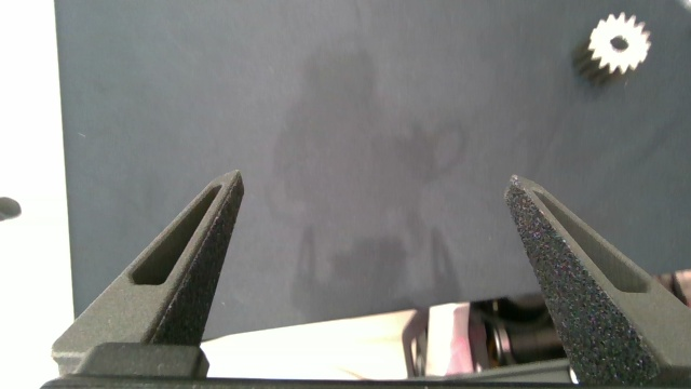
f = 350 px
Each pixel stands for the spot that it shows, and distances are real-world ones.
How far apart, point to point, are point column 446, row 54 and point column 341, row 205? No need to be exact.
0.15 metres
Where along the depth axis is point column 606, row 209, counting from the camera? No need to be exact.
0.27 metres
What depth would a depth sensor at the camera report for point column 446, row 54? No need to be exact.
0.29 metres
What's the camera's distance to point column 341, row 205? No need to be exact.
0.29 metres
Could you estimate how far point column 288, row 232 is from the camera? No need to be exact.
0.29 metres
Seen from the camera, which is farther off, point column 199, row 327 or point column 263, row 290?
point column 263, row 290
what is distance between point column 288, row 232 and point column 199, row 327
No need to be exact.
0.20 metres
